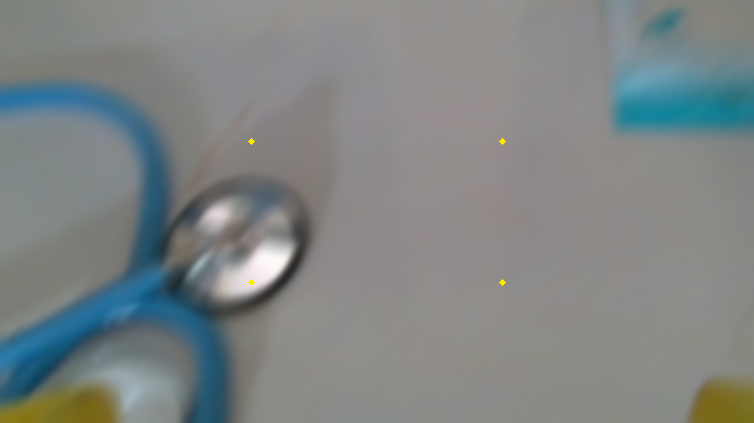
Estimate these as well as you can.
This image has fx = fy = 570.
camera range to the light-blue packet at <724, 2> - 23.3 centimetres
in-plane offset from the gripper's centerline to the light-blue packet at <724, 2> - 13.5 centimetres right / 4.6 centimetres up
